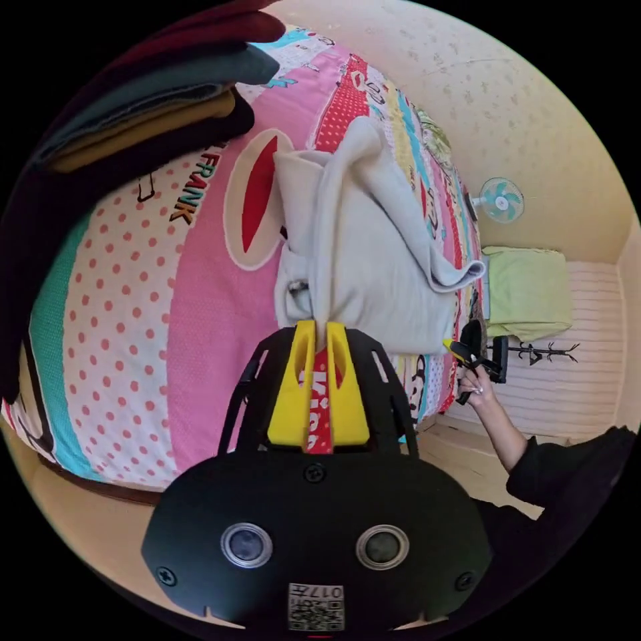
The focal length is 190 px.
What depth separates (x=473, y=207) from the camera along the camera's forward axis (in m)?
1.057

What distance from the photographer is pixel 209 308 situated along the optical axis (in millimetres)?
162

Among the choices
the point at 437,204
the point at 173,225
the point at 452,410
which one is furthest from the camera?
the point at 452,410

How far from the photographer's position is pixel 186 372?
148 millimetres

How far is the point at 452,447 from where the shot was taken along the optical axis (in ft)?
4.886

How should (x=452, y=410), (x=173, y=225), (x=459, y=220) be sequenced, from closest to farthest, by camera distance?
(x=173, y=225) → (x=459, y=220) → (x=452, y=410)

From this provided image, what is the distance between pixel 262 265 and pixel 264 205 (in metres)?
0.076

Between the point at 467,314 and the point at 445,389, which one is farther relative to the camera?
the point at 467,314

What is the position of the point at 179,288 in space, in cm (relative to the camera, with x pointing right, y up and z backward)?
(-13.4, 3.5, -14.2)

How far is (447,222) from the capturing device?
633mm

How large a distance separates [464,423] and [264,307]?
3.292m

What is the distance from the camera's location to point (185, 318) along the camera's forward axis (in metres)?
0.148

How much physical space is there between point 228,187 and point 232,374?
20.7 centimetres

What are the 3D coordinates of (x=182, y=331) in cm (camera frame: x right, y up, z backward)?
(-13.1, -0.5, -14.6)

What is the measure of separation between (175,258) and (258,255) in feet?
0.284

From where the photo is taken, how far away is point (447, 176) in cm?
75.0

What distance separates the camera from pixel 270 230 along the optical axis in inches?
7.71

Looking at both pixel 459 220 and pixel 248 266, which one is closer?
pixel 248 266

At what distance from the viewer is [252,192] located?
0.583 ft

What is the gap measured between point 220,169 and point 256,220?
84 millimetres

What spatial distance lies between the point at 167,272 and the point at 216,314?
0.208ft

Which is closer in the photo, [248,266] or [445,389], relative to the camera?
[248,266]

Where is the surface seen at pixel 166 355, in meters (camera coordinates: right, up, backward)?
(-0.144, -0.027, -0.136)
